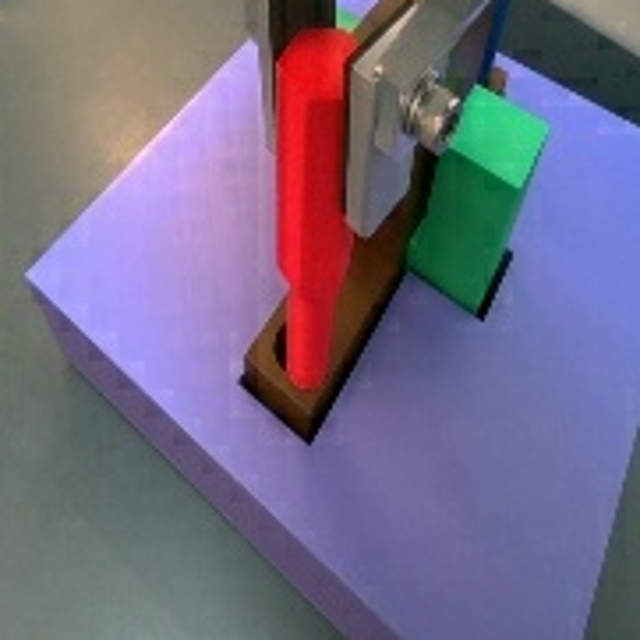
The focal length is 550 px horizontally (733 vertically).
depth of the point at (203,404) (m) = 0.208
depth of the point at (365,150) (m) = 0.123
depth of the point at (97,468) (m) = 0.251
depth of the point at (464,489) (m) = 0.199
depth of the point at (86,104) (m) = 0.351
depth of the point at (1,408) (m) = 0.261
